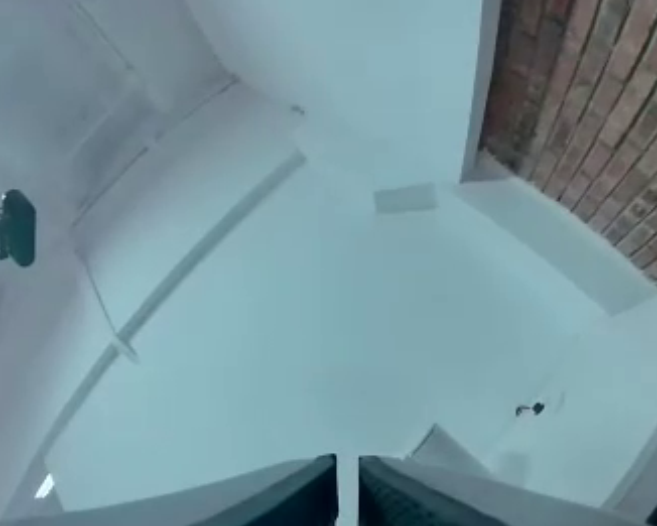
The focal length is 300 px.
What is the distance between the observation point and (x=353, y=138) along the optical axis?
3.654 feet

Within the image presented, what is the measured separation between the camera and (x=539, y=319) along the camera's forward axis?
31.97 inches

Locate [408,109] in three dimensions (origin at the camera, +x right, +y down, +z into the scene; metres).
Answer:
(0.230, -0.460, 0.857)

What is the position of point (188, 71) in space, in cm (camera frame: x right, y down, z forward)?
(-78.2, -108.7, 153.2)

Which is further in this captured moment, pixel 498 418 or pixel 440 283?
pixel 440 283

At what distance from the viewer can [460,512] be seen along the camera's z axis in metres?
0.055

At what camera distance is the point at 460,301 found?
90.5 cm

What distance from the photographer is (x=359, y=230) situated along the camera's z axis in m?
1.107

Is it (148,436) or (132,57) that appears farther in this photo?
(132,57)

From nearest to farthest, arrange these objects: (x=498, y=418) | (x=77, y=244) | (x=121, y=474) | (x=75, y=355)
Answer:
(x=498, y=418), (x=121, y=474), (x=75, y=355), (x=77, y=244)

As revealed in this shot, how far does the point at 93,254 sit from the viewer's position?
142.1 centimetres

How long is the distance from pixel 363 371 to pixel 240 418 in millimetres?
450

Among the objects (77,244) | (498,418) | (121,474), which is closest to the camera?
(498,418)

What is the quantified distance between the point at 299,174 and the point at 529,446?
1.243 m

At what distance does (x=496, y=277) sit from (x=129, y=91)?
2012 millimetres

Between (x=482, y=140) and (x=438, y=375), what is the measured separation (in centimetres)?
75.0

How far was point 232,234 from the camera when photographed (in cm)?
126.1

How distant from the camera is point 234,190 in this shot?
1287 millimetres

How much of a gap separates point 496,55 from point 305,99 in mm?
855

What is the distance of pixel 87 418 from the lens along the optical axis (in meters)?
1.094

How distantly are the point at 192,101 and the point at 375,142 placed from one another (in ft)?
4.037

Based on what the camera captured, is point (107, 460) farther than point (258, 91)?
No

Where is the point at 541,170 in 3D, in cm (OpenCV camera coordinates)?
(60.9, -28.7, 76.6)
